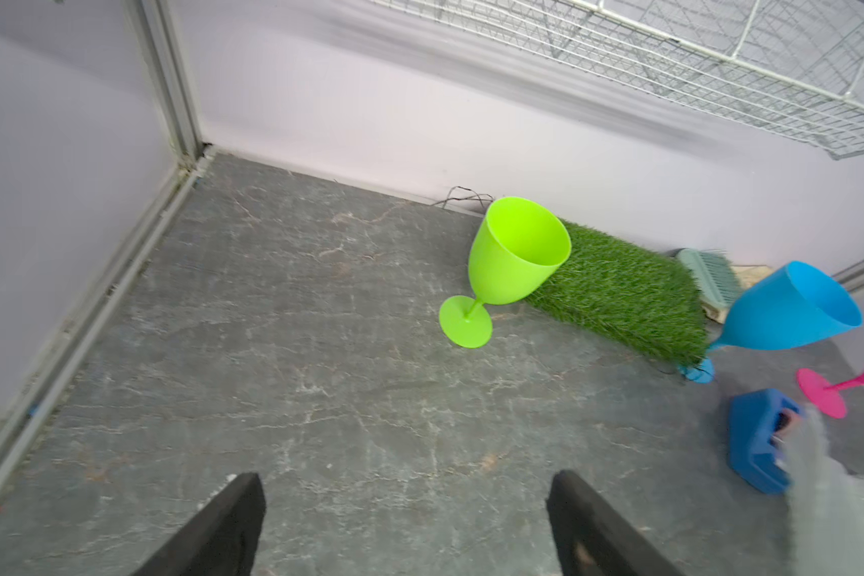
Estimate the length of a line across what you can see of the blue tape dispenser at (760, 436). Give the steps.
Actual span ≈ 12.1 cm
Edges: (752, 486), (768, 389)
Span in the image = √((768 − 752)² + (486 − 389)²) = 98 px
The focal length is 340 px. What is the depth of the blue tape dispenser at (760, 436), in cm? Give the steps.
Distance = focal length × actual span / span in the image = 340 × 12.1 / 98 = 42.0 cm
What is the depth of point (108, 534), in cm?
27.2
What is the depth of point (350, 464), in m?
0.335
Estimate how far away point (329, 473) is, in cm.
32.7
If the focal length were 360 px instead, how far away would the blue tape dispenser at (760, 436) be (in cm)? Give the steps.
Distance = focal length × actual span / span in the image = 360 × 12.1 / 98 = 44.4 cm
